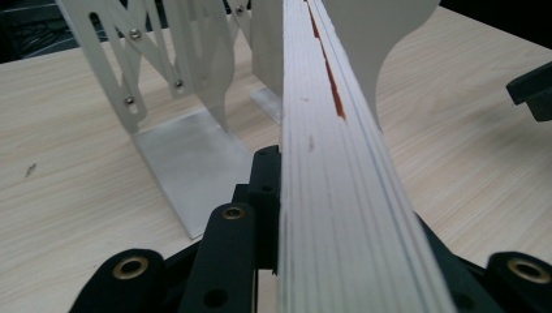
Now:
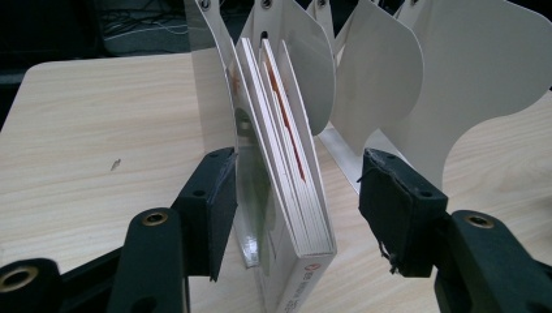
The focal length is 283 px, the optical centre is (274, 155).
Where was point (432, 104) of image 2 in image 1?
[352, 39]
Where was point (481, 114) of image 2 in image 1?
[394, 35]
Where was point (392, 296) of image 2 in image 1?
hidden
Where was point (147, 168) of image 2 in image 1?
[69, 166]
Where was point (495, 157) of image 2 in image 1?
[426, 84]
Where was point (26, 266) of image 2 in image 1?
on the gripper
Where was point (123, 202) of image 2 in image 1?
[44, 207]
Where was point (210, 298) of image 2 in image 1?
hidden
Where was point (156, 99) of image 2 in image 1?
[71, 95]
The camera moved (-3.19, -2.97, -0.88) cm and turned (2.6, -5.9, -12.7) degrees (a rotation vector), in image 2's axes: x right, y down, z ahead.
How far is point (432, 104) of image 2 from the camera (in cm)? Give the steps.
In image 1: (352, 39)
Lens distortion: small
Without the rotation = (352, 39) rotated by (-2.6, 5.9, 12.7) degrees = (406, 73)
Shift in y = 73 − 104 = -31 px
Pixels from centre = 73 − 155 = -82 px
Depth = (focal length × move down − pixels from centre × move ahead) / shift = (283 × (-2.97) − (-82) × (-0.88)) / (-31) = (-840.51 − 72.16) / (-31) = -912.67 / (-31) = 29.4 cm
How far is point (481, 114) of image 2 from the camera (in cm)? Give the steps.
In image 1: (394, 35)
Lens distortion: small
Without the rotation = (394, 35) rotated by (-2.6, 5.9, 12.7) degrees = (451, 77)
Shift in y = 77 − 114 = -37 px
Pixels from centre = 77 − 155 = -78 px
Depth = (focal length × move down − pixels from centre × move ahead) / shift = (283 × (-2.97) − (-78) × (-0.88)) / (-37) = (-840.51 − 68.64) / (-37) = -909.15 / (-37) = 24.6 cm
